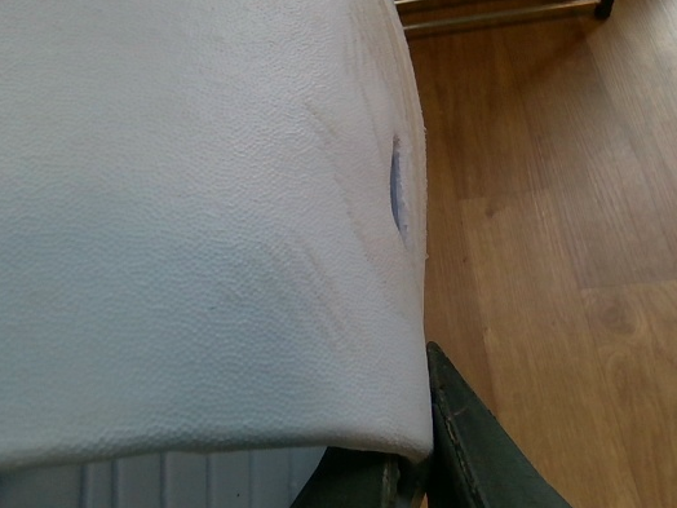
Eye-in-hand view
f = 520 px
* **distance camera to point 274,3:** 7.3 centimetres.
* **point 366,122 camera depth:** 7.7 centimetres.
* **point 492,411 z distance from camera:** 46.7 centimetres.
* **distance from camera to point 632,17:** 66.7 centimetres.
